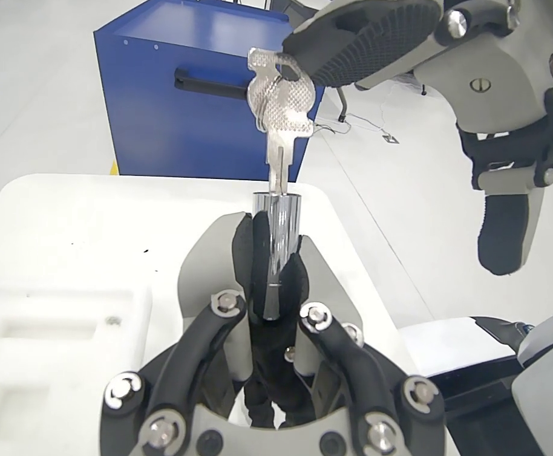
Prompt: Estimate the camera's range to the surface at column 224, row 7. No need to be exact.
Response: ~93 centimetres

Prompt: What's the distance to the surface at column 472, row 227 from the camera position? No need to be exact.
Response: ~181 centimetres

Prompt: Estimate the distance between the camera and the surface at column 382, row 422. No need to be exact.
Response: ~6 centimetres

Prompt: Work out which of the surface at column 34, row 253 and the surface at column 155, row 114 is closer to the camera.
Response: the surface at column 34, row 253

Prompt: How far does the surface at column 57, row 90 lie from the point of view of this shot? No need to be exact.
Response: ~192 centimetres

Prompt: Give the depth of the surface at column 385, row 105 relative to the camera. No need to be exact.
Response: ~313 centimetres

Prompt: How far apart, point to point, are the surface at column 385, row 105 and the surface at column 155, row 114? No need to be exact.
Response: ~313 centimetres

